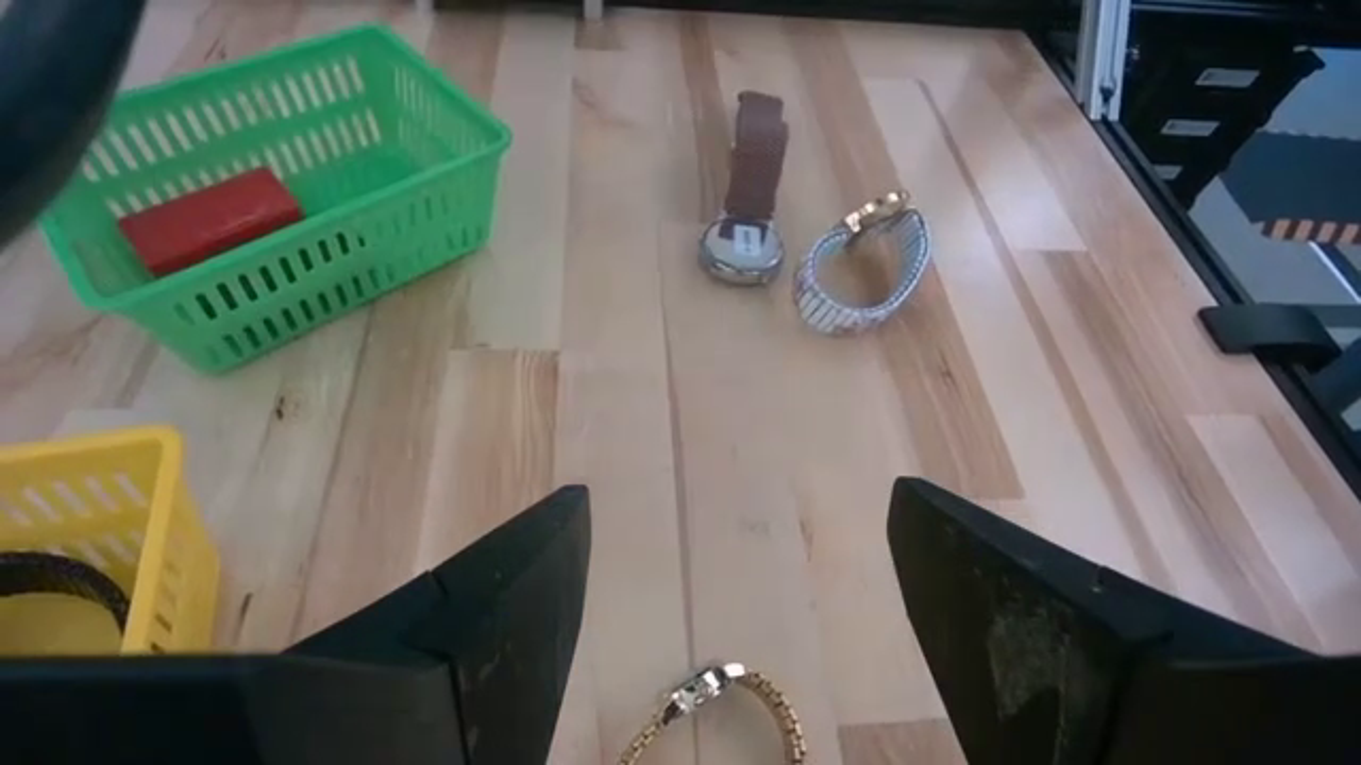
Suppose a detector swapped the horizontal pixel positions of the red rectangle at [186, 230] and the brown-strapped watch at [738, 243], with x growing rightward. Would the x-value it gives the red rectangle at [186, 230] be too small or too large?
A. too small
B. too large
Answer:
B
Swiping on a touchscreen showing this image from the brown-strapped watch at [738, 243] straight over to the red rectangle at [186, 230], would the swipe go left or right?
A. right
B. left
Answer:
B
